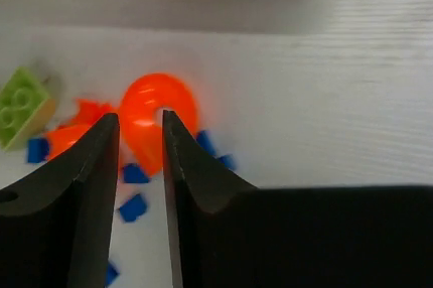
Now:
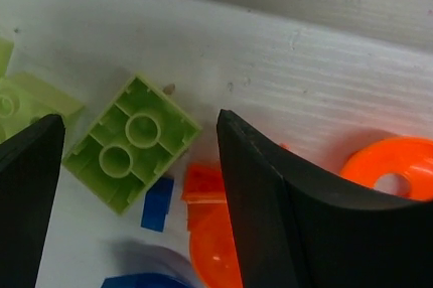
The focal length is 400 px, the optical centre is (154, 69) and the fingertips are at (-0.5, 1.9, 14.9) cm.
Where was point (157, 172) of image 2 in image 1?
[25, 122]
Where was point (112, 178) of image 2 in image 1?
[2, 129]
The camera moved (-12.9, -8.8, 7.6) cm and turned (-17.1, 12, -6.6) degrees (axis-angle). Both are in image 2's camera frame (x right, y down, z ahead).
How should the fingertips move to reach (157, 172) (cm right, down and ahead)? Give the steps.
Match in image 1: (25, 122)
Lens distortion: small
With the camera's turn undone = (25, 122) rotated by (17.1, -12, 6.6) degrees = (-77, -22)
Shift in x = -77 - 157 = -234 px
Pixels from centre = -77 - 154 = -231 px
Depth = (focal length · move right - pixels from centre · move ahead) / shift = (400 · (-12.9) - (-231) · 7.6) / (-234) = (-5160 - (-1755.6)) / (-234) = -3404.4 / (-234) = 14.5 cm
Right of the camera = (x - centre x) · depth / focal length = (157 - 154) · 14.5 / 400 = 0.1 cm
Down from the camera = (y - centre y) · depth / focal length = (172 - 69) · 14.5 / 400 = 3.7 cm
Offset = (right, down, depth) - fingertips = (0.1, 3.7, 14.5) - (-0.5, 1.9, 14.9) = (0.6, 1.8, -0.4) cm
Would closing now pinch that exact spot? yes
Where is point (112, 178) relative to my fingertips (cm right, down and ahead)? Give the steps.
Match in image 1: (2, 129)
Lens distortion: small
With the camera's turn undone = (2, 129) rotated by (17.1, -12, 6.6) degrees = (-105, -17)
Shift in x = -105 - 112 = -217 px
Pixels from centre = -105 - 154 = -259 px
Depth = (focal length · move right - pixels from centre · move ahead) / shift = (400 · (-12.9) - (-259) · 7.6) / (-217) = (-5160 - (-1968.4)) / (-217) = -3191.6 / (-217) = 14.7 cm
Right of the camera = (x - centre x) · depth / focal length = (112 - 154) · 14.7 / 400 = -1.5 cm
Down from the camera = (y - centre y) · depth / focal length = (178 - 69) · 14.7 / 400 = 4.0 cm
Offset = (right, down, depth) - fingertips = (-1.5, 4.0, 14.7) - (-0.5, 1.9, 14.9) = (-1.0, 2.1, -0.2) cm
Would closing now pinch that exact spot? maybe
